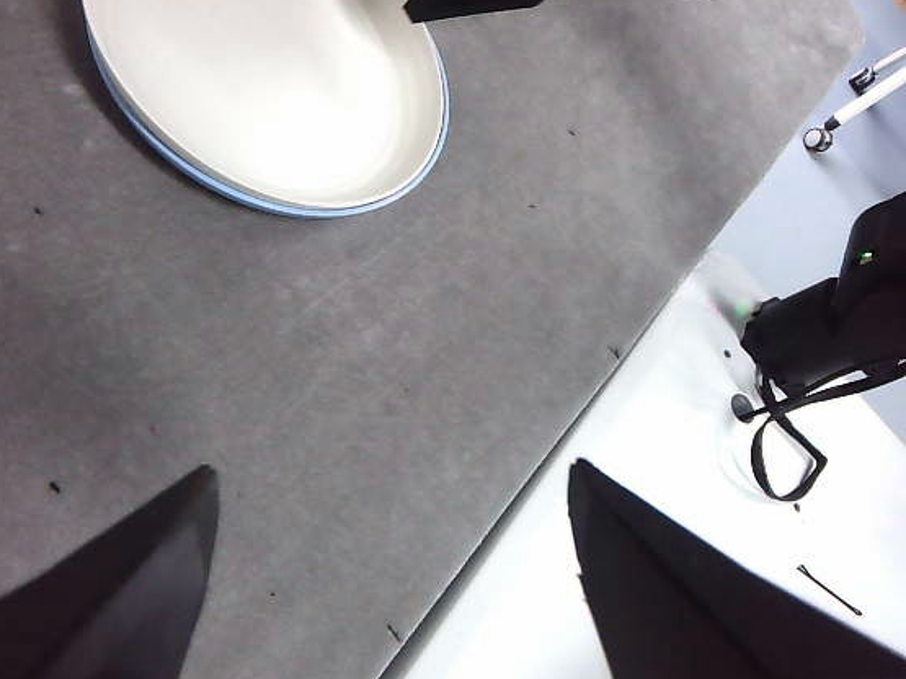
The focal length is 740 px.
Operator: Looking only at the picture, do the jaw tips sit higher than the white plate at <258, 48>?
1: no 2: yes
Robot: 1: no
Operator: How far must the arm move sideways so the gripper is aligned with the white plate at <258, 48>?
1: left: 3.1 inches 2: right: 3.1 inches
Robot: 1: left: 3.1 inches
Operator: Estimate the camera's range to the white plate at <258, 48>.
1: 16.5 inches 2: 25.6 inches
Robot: 1: 16.5 inches
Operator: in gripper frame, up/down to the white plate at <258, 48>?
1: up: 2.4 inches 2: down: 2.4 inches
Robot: 1: up: 2.4 inches
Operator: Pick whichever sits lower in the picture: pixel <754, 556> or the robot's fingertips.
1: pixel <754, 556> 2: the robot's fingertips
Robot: 1: pixel <754, 556>
